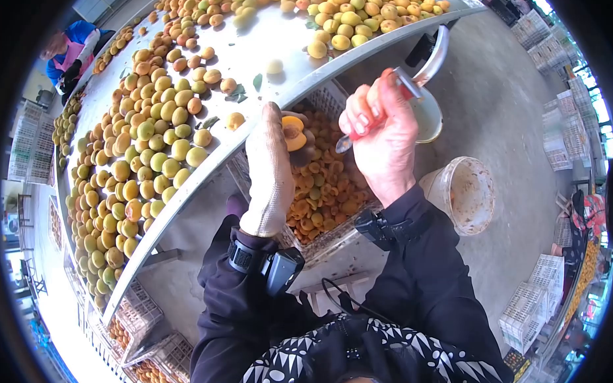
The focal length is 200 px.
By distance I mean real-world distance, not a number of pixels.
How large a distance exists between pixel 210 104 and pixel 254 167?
27.4cm

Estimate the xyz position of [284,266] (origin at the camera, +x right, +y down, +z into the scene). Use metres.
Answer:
(-0.026, 0.087, 0.224)

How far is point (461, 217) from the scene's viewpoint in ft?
2.063

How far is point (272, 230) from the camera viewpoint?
0.769 ft

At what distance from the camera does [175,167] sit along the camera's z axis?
1.057ft

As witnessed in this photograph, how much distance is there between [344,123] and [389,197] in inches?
3.88

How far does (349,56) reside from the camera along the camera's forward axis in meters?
0.312

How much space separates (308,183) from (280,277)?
0.408 meters

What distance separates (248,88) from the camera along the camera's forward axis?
0.362m

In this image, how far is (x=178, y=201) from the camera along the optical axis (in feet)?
0.947

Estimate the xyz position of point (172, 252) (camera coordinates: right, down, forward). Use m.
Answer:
(-0.571, 0.246, 0.700)

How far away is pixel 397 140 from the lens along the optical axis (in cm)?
17.7

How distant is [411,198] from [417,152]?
0.631 m

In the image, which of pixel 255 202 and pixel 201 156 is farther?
pixel 201 156

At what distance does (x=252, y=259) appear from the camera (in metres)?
0.228

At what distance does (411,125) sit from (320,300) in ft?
2.296

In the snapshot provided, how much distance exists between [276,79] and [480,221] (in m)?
0.766

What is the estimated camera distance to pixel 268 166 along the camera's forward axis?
0.699 ft

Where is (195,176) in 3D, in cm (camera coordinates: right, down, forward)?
(-18.0, -2.6, 29.3)
